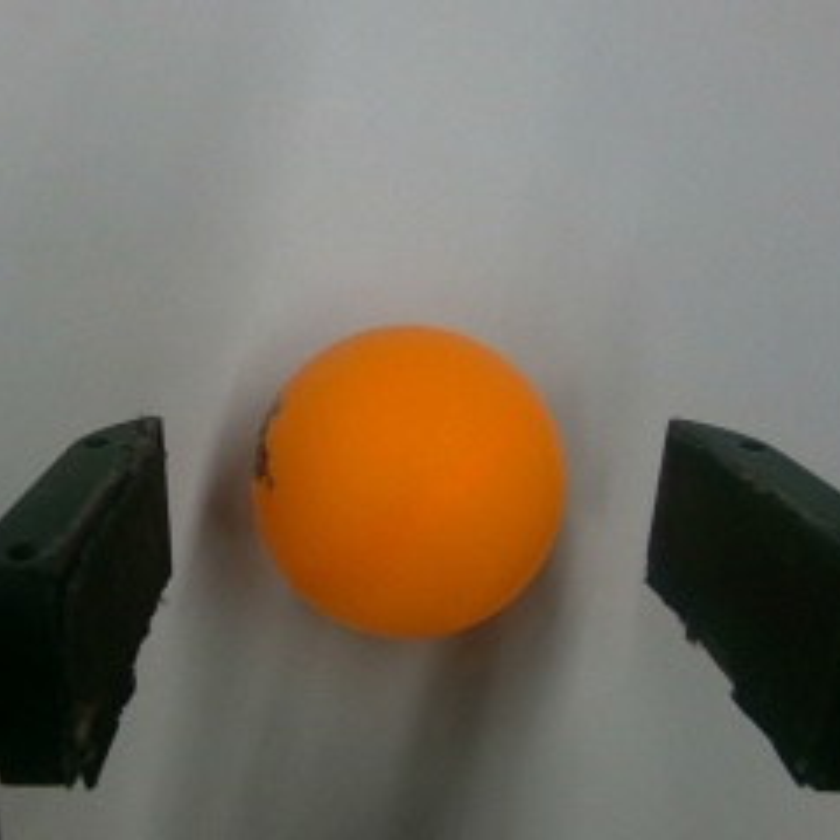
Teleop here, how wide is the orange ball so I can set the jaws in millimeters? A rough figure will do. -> 37 millimeters
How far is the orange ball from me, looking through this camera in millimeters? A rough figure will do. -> 86 millimeters
